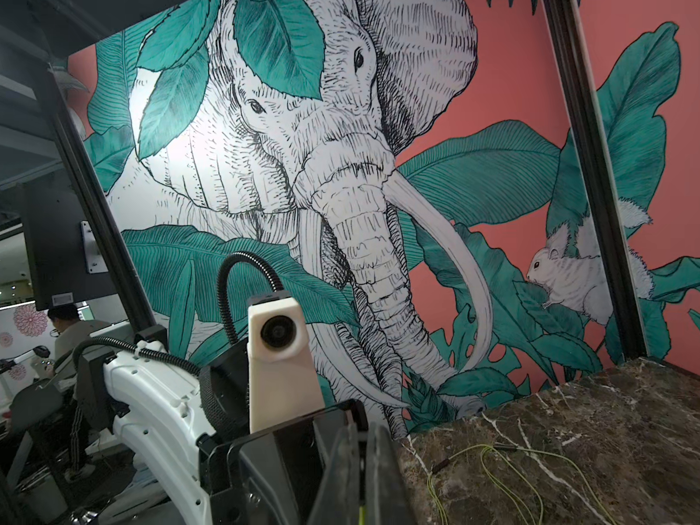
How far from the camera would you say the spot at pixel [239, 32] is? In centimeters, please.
~59.2 cm
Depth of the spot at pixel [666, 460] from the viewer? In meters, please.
~0.387 m
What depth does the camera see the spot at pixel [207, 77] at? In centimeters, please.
~60.3 cm
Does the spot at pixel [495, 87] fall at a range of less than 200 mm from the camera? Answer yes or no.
no
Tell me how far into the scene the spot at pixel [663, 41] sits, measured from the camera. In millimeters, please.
~438 mm
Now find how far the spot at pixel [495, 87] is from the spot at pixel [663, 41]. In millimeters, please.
~238 mm
